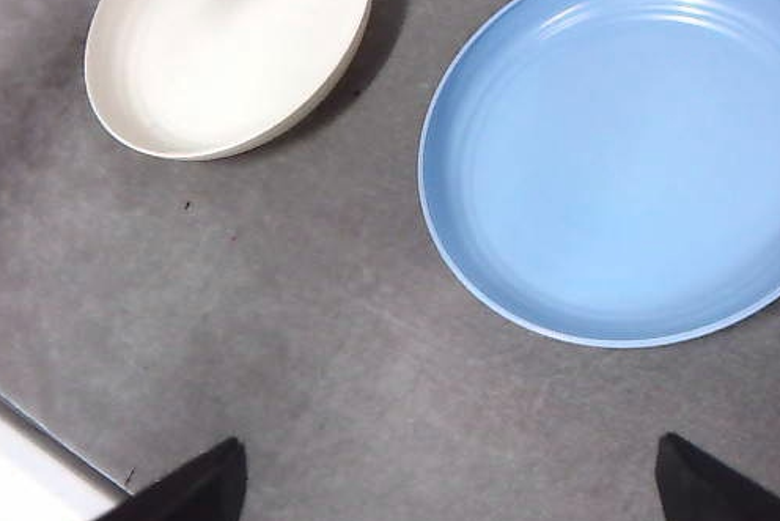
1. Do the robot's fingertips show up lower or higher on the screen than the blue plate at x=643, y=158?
Lower.
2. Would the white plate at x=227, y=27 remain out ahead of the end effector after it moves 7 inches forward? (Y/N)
Y.
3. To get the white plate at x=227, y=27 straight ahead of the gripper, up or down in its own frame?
Up.
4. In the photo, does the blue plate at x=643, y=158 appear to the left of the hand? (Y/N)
N.
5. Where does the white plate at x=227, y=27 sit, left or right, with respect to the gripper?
Left.
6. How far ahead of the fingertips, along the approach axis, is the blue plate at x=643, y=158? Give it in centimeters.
24.0 centimeters.
